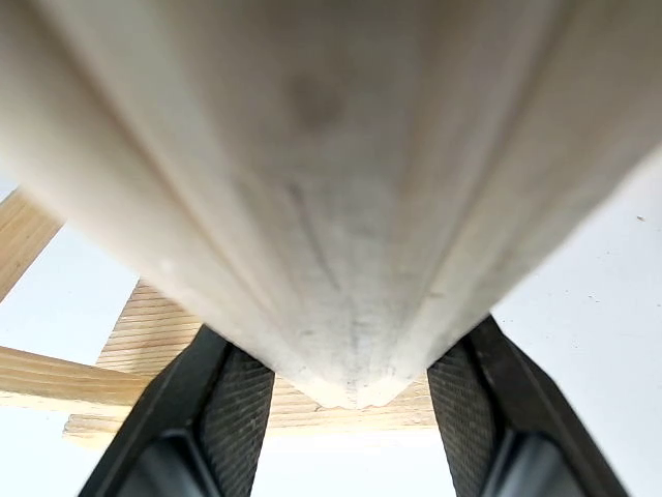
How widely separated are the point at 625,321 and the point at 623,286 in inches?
1.14

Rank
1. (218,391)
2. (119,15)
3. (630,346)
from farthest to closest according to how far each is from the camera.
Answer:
(630,346)
(218,391)
(119,15)

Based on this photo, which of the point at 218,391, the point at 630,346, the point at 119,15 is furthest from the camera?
the point at 630,346

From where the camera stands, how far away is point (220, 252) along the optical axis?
0.159 ft

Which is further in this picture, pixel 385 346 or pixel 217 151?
pixel 385 346

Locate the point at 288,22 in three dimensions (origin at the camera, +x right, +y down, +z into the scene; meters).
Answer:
(-0.005, -0.023, 0.029)

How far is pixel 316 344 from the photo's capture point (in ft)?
0.217

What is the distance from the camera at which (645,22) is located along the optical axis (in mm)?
30

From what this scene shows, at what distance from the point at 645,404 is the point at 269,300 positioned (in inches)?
9.05

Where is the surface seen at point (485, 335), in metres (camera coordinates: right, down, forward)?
(0.031, 0.014, 0.066)

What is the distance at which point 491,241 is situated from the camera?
49 mm

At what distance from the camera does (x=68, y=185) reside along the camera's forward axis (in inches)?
1.62

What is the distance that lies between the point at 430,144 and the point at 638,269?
0.277 m

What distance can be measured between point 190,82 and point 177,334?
0.170 m

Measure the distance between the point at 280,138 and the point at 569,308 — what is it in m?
0.245

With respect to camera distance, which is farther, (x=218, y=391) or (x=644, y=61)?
(x=218, y=391)

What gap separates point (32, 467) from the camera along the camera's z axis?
0.619 ft

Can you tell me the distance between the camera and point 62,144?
37 mm

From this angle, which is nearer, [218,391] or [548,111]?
[548,111]

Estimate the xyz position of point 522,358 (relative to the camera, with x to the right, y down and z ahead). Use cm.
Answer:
(3.6, 1.8, 6.2)

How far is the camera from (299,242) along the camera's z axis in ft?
0.152

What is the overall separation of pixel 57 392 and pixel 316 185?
14.0 centimetres

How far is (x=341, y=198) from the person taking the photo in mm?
41
